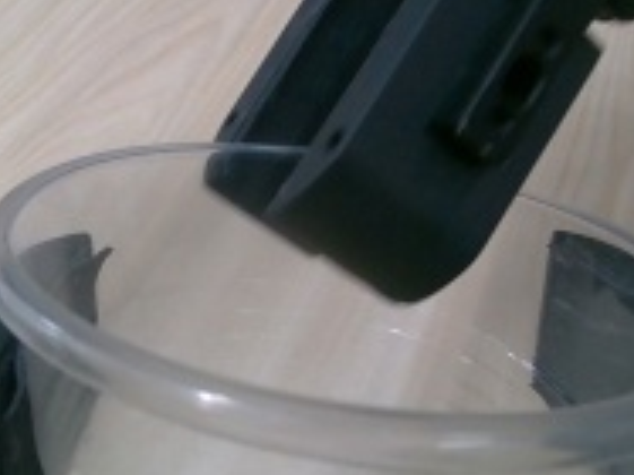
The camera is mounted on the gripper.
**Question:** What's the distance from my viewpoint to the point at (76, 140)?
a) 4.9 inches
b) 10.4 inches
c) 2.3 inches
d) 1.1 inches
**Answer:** b

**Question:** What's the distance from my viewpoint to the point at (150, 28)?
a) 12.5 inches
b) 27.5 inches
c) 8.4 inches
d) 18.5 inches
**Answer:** a

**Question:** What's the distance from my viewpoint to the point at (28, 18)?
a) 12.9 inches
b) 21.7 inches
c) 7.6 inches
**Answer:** a

